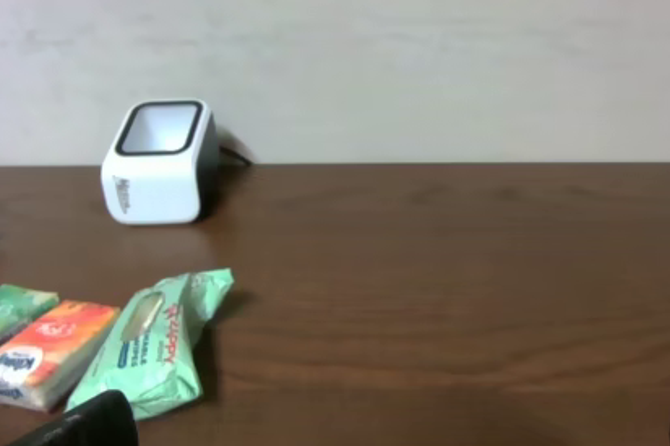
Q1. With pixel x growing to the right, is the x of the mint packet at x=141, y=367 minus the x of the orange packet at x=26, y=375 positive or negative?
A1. positive

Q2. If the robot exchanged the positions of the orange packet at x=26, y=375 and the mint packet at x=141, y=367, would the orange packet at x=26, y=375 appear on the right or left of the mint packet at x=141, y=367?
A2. right

